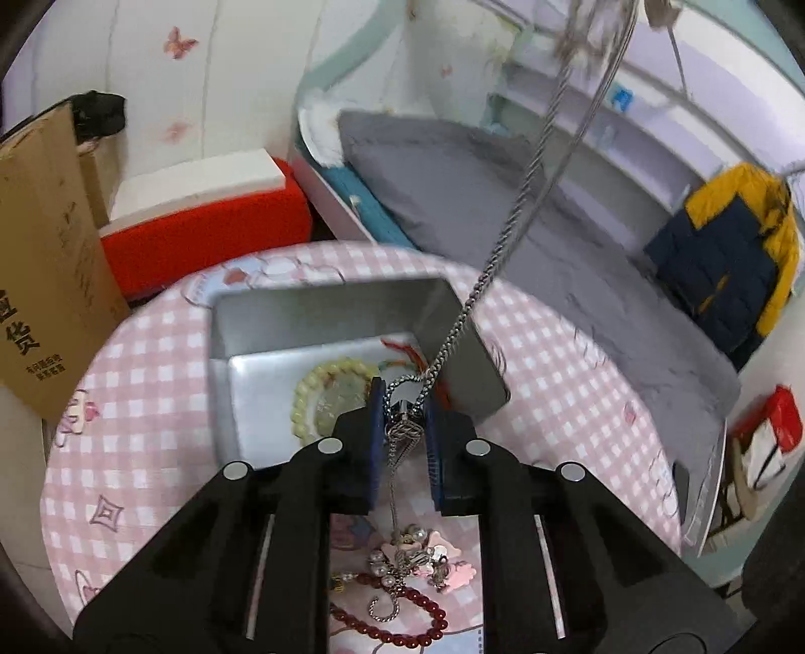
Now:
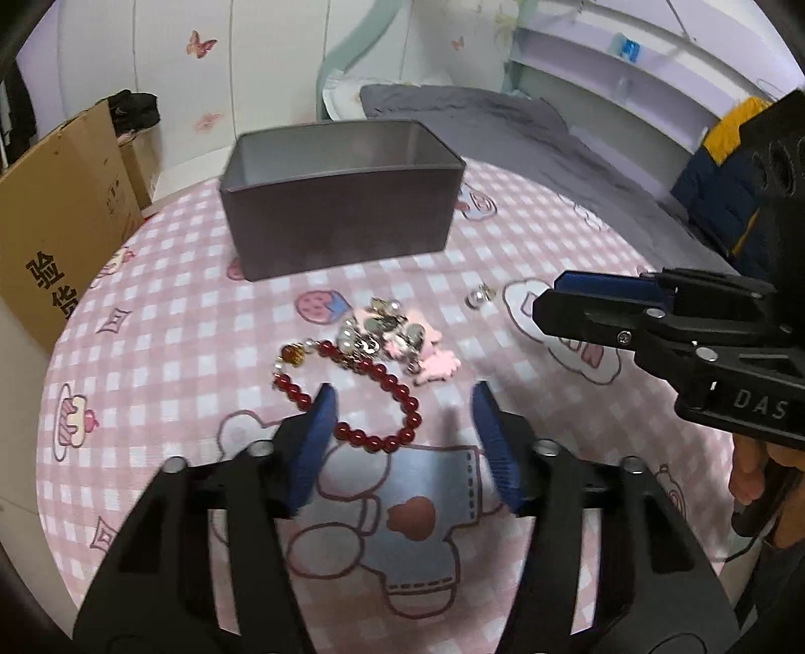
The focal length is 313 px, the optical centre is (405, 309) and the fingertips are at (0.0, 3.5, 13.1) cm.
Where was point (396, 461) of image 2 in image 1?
[427, 649]
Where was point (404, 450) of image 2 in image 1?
[434, 640]
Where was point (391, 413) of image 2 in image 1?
[421, 616]
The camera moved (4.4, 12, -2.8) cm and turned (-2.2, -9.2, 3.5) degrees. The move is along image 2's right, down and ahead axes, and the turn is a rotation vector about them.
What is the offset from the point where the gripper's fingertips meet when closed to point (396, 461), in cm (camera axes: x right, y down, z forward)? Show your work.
Same point in image 1: (427, 649)
Lens distortion: too large to triangulate
Depth by eye ≈ 12.5 cm
Right of the camera ≈ -0.4 cm
Down from the camera ≈ 6.6 cm
From the fingertips = (right, down, depth) - fingertips = (-0.4, 6.6, 12.5) - (0.0, 3.5, 13.1) = (-0.4, 3.1, -0.6) cm
Between the fingers? no
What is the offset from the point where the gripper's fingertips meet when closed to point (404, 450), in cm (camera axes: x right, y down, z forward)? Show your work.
Same point in image 1: (434, 640)
Lens distortion: too large to triangulate
Depth by eye ≈ 12.9 cm
Right of the camera ≈ 0.0 cm
Down from the camera ≈ 6.3 cm
From the fingertips = (right, down, depth) - fingertips = (0.0, 6.3, 12.9) - (0.0, 3.5, 13.1) = (0.0, 2.8, -0.2) cm
Between the fingers? no
